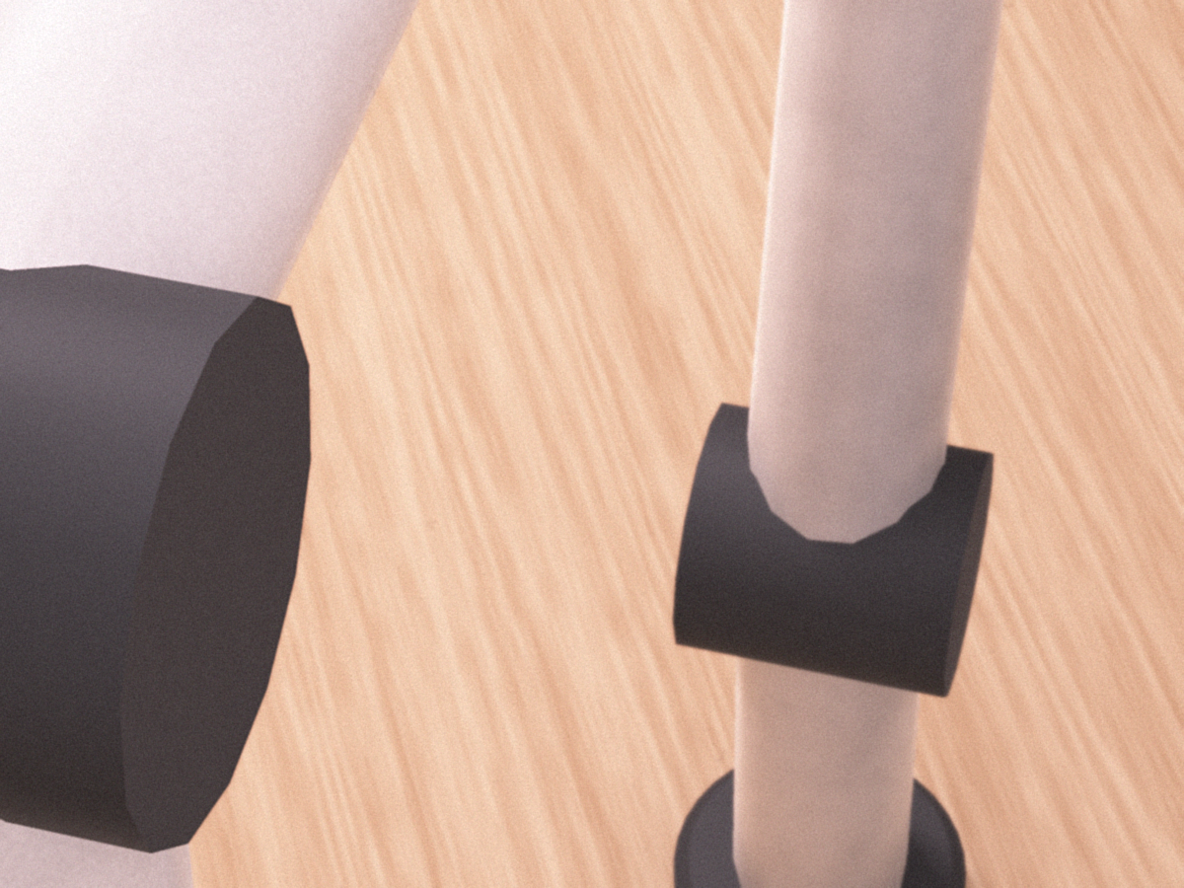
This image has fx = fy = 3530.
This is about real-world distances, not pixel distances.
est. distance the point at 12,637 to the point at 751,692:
51.8 cm
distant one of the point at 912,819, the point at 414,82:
the point at 414,82
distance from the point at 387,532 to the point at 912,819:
19.5 cm
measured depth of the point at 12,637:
33.8 cm
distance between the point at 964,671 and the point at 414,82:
29.0 cm
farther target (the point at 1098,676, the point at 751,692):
the point at 1098,676
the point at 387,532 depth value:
103.9 cm
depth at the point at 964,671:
100.3 cm
